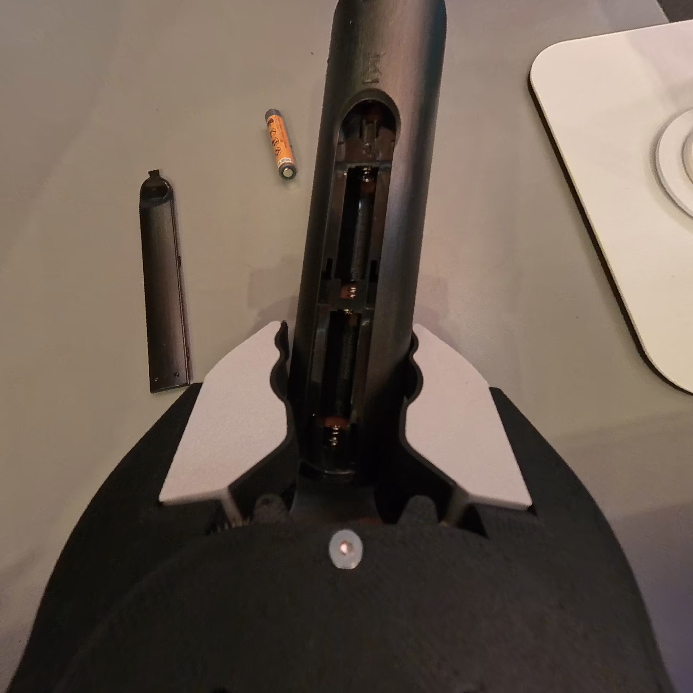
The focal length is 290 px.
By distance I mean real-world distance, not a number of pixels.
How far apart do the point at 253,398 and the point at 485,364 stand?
0.376ft

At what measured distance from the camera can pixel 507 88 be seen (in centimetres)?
18.4

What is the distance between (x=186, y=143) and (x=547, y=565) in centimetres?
25.2

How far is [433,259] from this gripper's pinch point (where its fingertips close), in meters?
0.064

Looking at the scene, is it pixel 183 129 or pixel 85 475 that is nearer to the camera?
pixel 85 475

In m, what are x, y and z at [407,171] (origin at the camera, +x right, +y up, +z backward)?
(0.020, 0.059, -0.097)

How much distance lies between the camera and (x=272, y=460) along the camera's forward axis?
68 mm

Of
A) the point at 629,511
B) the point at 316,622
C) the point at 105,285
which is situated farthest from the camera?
the point at 105,285

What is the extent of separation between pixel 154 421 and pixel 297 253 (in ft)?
0.375

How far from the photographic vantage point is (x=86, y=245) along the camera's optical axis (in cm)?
16.9

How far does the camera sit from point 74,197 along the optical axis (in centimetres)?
17.6

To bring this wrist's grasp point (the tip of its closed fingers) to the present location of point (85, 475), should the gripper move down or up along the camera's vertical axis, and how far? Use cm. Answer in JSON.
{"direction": "down", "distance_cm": 7.0}

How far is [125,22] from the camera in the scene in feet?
0.685

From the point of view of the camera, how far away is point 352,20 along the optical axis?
9.8 cm

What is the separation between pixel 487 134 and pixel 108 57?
262 mm

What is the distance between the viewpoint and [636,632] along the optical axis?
1.74 inches

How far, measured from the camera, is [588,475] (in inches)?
5.21

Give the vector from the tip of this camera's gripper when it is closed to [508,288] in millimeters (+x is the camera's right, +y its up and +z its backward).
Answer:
(86, 22, -10)

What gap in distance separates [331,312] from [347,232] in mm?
30

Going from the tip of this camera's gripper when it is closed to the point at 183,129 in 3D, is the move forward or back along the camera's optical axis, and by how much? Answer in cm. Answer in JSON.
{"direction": "forward", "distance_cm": 4.2}

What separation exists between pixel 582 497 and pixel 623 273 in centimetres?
14.5

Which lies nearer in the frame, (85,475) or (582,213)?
(85,475)

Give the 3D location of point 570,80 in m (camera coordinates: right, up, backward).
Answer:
(0.138, 0.164, -0.179)

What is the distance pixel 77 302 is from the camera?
0.527 ft

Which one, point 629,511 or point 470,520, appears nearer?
point 470,520

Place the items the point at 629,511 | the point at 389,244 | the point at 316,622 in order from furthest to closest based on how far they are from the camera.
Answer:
the point at 629,511 > the point at 389,244 > the point at 316,622

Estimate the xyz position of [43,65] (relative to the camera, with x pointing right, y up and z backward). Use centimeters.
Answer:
(-21.1, 19.5, -20.2)
